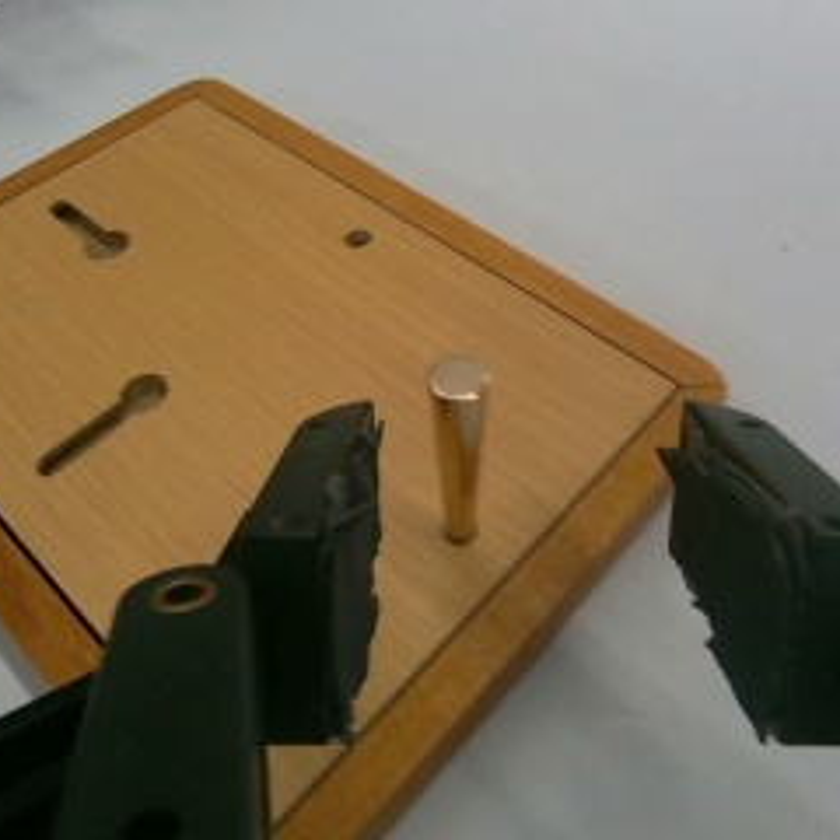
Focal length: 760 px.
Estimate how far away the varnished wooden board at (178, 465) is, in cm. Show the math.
True size ≈ 13.6 cm
Endpoints: (47, 666), (373, 169)
Apparent size = √((373 - 47)² + (666 - 169)²) = 594 px
Distance = focal length · true size / apparent size = 760 · 13.6 / 594 = 17.4 cm
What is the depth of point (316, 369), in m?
0.166
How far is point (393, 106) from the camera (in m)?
0.242
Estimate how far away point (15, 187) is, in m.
0.202
